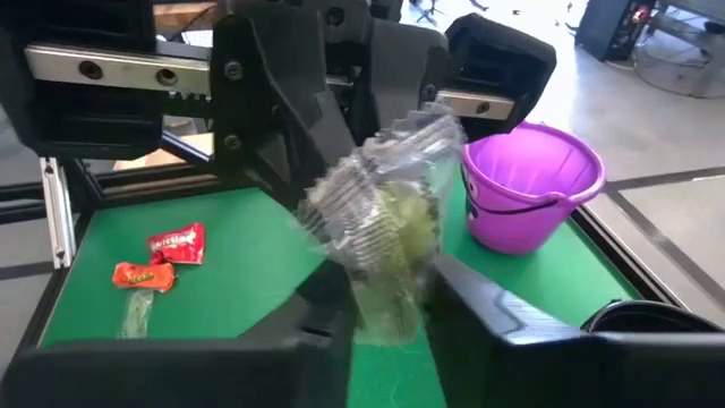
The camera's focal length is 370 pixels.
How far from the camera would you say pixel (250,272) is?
about 48.7 cm
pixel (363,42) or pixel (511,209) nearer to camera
pixel (363,42)
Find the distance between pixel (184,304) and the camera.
about 45.3 cm
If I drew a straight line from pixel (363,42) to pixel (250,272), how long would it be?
about 41.6 cm
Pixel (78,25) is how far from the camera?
about 11.0 cm
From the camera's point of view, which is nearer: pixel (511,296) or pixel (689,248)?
pixel (511,296)
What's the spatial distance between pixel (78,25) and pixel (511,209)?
about 41.1 cm
